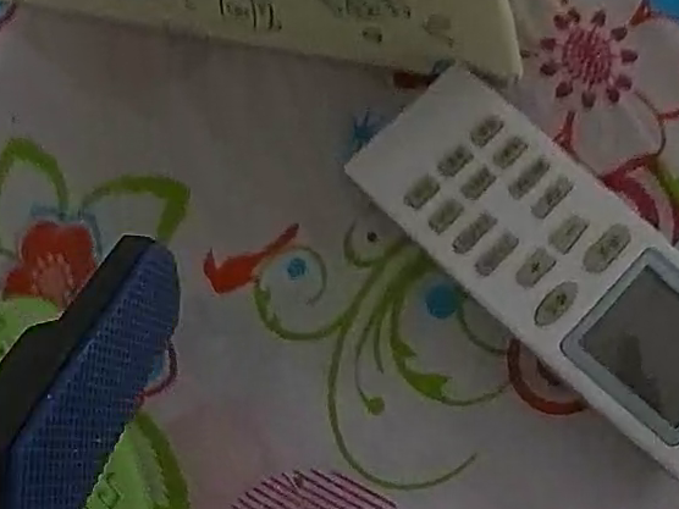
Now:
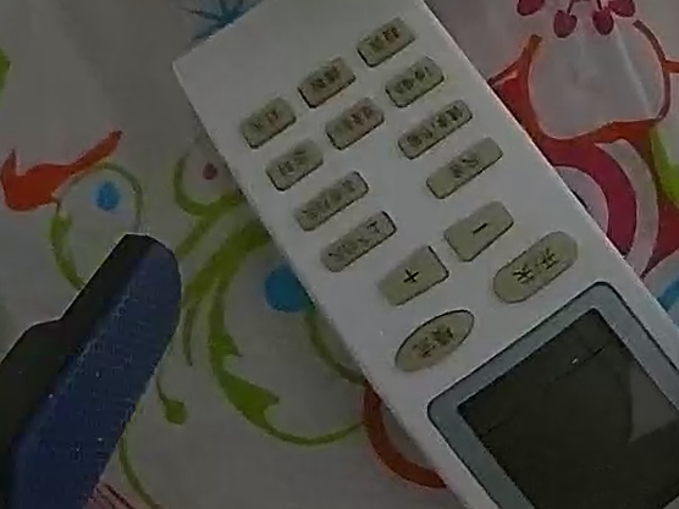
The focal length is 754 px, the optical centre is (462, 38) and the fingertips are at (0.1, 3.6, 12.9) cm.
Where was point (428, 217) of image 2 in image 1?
[537, 231]
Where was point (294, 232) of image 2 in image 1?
[454, 257]
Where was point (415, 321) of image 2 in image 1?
[541, 294]
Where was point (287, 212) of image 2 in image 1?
[447, 246]
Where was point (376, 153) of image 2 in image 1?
[497, 197]
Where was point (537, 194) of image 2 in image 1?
[599, 204]
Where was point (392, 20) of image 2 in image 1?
[488, 115]
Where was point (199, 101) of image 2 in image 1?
[370, 188]
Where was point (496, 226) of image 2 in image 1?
[578, 228]
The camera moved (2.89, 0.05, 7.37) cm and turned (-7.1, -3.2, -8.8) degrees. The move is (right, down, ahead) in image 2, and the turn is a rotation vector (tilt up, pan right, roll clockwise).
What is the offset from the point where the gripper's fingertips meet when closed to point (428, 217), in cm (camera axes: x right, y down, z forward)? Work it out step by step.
In image 1: (537, 231)
Lens distortion: small
Without the rotation = (537, 231) rotated by (7.1, 3.2, 8.8) degrees = (554, 147)
Parallax in x = 554 - 428 = 126 px
Pixels from centre = 554 - 462 = 92 px
Depth = (focal length × move right - pixels from centre × move ahead) / parallax = (754 × 2.89 - 92 × 7.37) / 126 = (2179.06 - 678.04) / 126 = 1501.02 / 126 = 11.9 cm
Right of the camera = (x - centre x) × depth / focal length = (428 - 462) × 11.9 / 754 = -0.5 cm
Down from the camera = (y - centre y) × depth / focal length = (217 - 38) × 11.9 / 754 = 2.8 cm
From the fingertips = (right, down, depth) - fingertips = (-0.5, 2.8, 11.9) - (0.1, 3.6, 12.9) = (-0.6, -0.8, -1.0) cm
Would closing now pinch that exact spot? yes
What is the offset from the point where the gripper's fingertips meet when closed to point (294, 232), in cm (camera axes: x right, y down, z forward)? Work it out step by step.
In image 1: (454, 257)
Lens distortion: small
Without the rotation = (454, 257) rotated by (7.1, 3.2, 8.8) degrees = (470, 159)
Parallax in x = 470 - 294 = 176 px
Pixels from centre = 470 - 462 = 8 px
Depth = (focal length × move right - pixels from centre × move ahead) / parallax = (754 × 2.89 - 8 × 7.37) / 176 = (2179.06 - 58.96) / 176 = 2120.1 / 176 = 12.0 cm
Right of the camera ≈ -2.8 cm
Down from the camera ≈ 3.2 cm
From the fingertips = (right, down, depth) - fingertips = (-2.8, 3.2, 12.0) - (0.1, 3.6, 12.9) = (-2.9, -0.4, -0.9) cm
Would closing now pinch that exact spot? maybe
